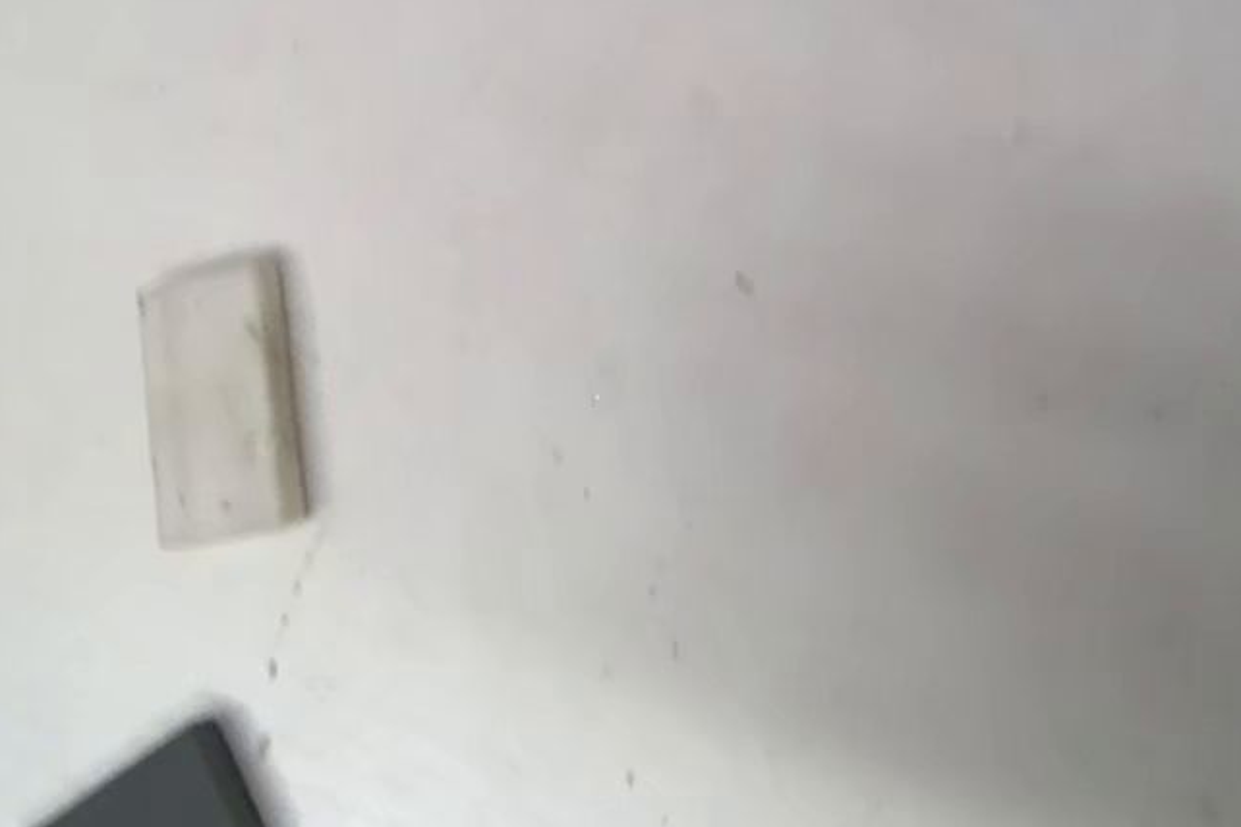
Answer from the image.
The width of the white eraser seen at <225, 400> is 2.8 centimeters.
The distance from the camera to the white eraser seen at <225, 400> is 22.8 centimeters.
